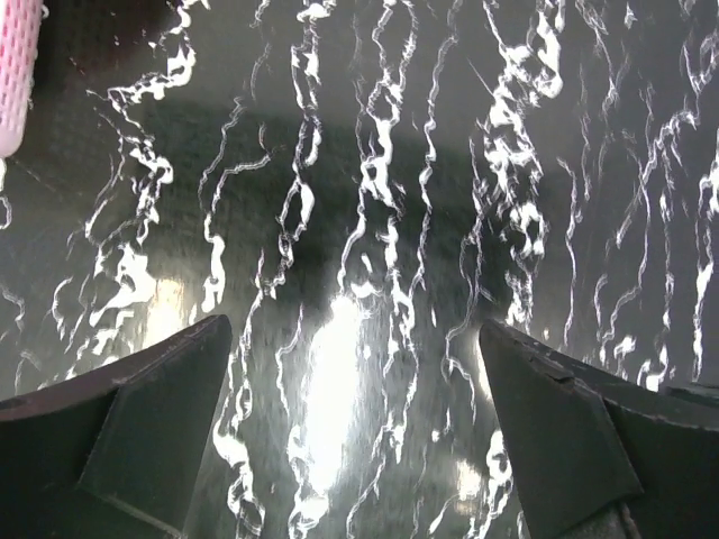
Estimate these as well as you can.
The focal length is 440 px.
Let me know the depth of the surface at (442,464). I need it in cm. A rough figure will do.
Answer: Estimated at 35 cm.
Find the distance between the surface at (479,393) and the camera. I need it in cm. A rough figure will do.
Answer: That's 36 cm.
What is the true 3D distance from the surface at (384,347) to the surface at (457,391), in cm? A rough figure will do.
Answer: Straight line: 7 cm.
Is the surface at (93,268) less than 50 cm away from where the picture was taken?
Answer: yep
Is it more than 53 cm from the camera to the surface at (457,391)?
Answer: nope
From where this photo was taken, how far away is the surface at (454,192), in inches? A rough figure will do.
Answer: 14 in.
